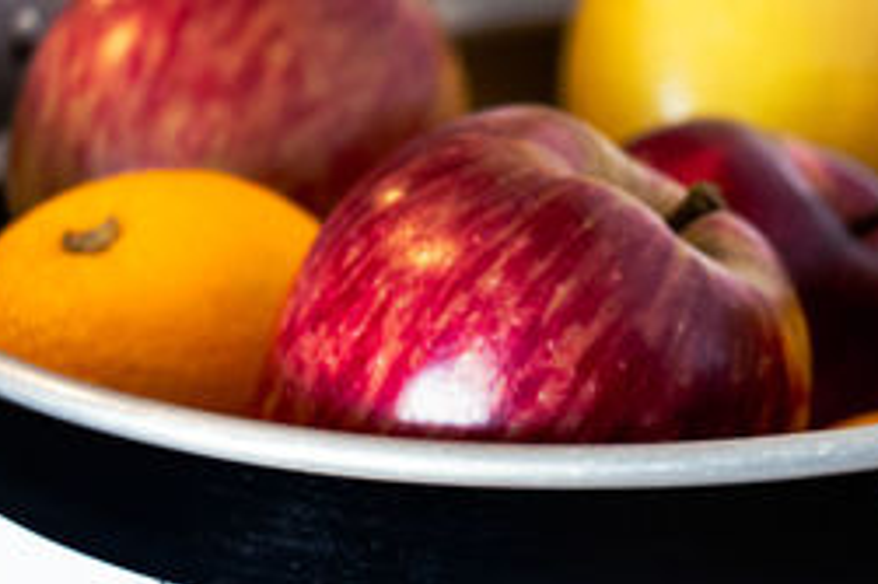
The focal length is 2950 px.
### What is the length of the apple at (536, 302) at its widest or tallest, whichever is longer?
~7.7 centimeters

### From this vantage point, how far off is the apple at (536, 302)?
~44.3 centimeters

